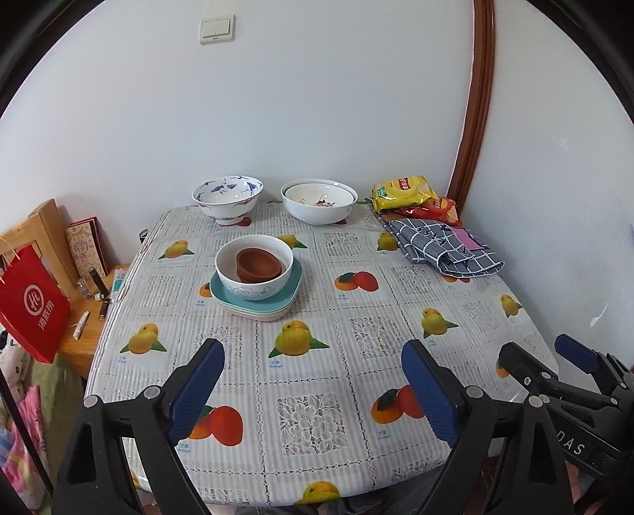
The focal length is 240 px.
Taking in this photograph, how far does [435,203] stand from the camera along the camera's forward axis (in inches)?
25.03

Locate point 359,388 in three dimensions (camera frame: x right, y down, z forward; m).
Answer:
(0.063, 0.151, 0.299)

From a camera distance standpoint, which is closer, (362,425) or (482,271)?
(362,425)

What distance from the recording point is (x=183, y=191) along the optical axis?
24.35 inches

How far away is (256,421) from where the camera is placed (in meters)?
0.253

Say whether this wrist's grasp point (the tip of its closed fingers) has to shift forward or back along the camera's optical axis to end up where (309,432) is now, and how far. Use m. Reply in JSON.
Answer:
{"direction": "forward", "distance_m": 0.119}

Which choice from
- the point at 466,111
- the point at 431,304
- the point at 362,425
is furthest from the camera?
the point at 466,111

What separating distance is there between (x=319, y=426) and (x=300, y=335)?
14.0cm

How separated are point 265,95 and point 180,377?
67.0 centimetres

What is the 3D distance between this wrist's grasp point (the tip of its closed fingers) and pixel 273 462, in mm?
203

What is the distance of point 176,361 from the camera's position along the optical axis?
29.8 centimetres

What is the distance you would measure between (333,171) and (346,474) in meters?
0.714

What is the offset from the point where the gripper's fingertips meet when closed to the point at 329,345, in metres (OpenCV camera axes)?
(0.025, 0.067, 0.219)

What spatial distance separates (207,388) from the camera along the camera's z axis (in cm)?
9.2

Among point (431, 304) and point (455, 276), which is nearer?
point (431, 304)

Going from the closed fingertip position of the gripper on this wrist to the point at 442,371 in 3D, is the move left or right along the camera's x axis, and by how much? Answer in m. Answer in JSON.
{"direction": "right", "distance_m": 0.053}

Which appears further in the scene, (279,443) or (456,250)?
(456,250)

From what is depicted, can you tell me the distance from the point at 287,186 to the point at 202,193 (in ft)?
0.748

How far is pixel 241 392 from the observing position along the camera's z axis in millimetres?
280

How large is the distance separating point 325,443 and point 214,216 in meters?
0.505

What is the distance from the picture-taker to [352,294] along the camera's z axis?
432 millimetres

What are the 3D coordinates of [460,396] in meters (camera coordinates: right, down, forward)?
(0.054, 0.044, 0.070)

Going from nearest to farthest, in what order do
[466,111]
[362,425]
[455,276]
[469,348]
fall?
[362,425] → [469,348] → [455,276] → [466,111]

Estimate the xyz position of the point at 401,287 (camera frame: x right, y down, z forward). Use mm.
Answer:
(170, 21, 452)

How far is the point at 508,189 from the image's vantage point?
538 millimetres

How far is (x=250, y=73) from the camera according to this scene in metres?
0.453

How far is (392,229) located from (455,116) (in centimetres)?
51.1
